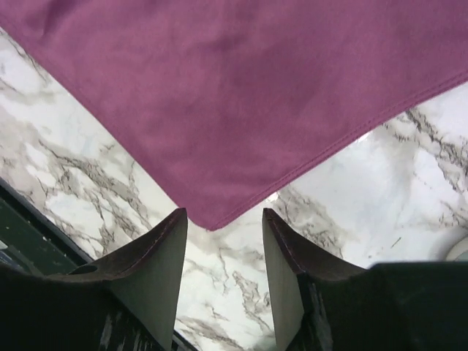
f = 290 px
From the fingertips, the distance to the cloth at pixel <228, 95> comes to 9.1 cm.
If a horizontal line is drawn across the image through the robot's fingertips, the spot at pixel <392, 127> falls above it.
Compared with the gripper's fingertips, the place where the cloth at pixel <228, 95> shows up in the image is higher.
